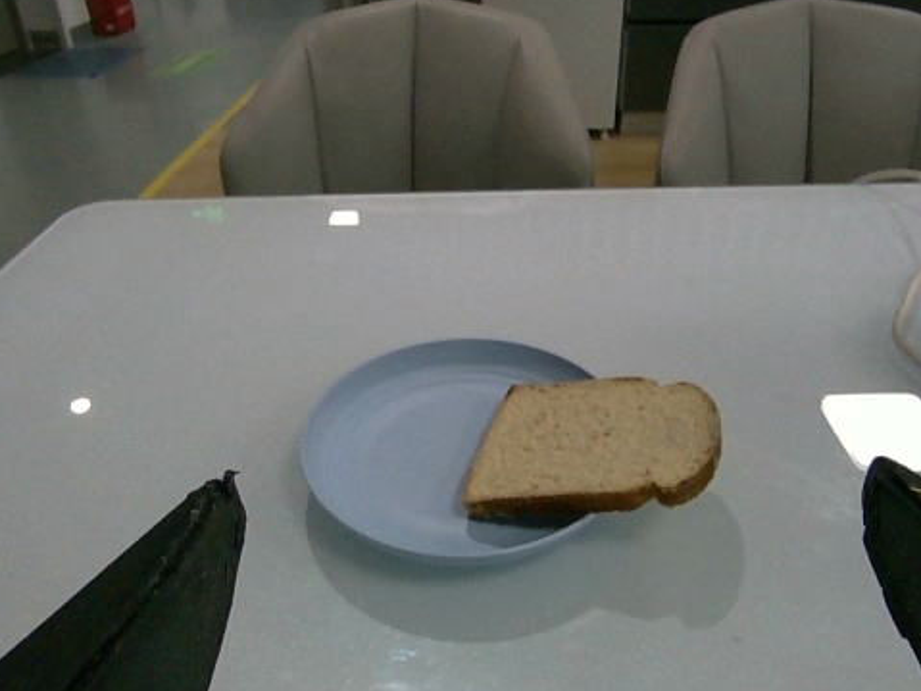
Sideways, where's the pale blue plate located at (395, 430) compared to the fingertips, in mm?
52 mm to the left

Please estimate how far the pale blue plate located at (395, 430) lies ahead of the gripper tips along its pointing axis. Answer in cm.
approximately 31.4 cm

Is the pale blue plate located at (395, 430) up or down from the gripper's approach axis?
down

